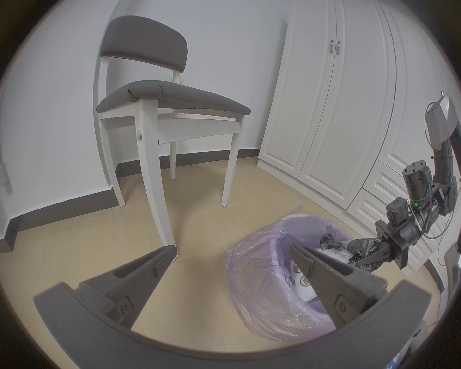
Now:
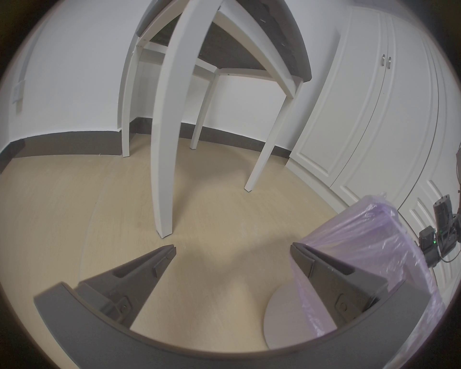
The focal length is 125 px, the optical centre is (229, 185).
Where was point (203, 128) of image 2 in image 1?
[176, 156]
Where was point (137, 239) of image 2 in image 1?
hidden
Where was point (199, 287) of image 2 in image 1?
[204, 283]
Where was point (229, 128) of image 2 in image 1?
[199, 148]
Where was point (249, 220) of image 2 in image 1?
[228, 231]
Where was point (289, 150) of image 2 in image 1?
[258, 150]
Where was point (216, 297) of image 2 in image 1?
[215, 286]
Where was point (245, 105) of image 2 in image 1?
hidden
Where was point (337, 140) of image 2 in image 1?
[296, 136]
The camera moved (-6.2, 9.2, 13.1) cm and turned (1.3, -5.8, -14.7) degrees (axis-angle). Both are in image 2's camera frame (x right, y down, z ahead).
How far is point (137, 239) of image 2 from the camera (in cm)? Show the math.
Same point in image 1: hidden, so can't triangulate
Depth by eye ≈ 19.7 cm
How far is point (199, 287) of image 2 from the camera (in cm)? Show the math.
Same point in image 1: (204, 283)
Lens distortion: too large to triangulate
Depth by eye ≈ 17.4 cm
